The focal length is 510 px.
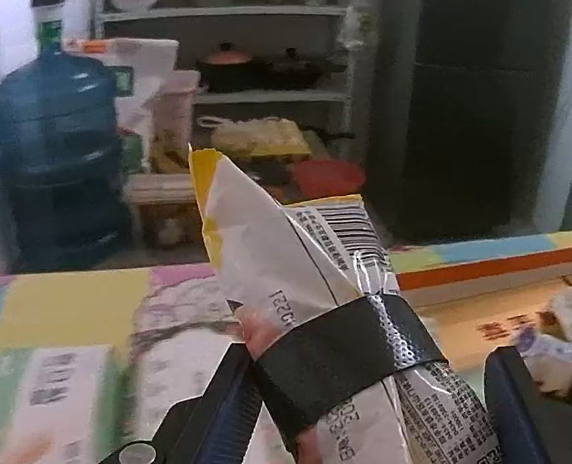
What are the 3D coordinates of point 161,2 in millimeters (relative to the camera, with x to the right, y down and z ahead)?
(-529, -903, 1871)

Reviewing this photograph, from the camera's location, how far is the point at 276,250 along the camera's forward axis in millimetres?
116

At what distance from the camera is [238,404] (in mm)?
101

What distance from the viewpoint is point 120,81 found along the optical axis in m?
1.247

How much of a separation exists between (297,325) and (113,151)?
37.28 inches

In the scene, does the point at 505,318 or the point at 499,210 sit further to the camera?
the point at 499,210

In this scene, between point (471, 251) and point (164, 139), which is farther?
point (164, 139)

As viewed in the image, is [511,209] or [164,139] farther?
[511,209]

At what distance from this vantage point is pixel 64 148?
35.46 inches

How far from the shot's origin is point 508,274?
38.3 cm

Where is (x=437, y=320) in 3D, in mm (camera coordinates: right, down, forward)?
(109, 65, 357)

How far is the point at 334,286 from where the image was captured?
110mm

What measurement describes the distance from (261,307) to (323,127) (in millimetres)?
2093

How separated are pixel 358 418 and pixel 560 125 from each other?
2.284 meters

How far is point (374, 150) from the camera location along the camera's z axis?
2257 millimetres

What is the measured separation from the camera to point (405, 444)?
3.45 inches

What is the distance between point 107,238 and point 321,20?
1.557m

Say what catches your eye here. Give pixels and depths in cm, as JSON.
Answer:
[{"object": "taped snack bag", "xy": [363, 386], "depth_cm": 9.5}]
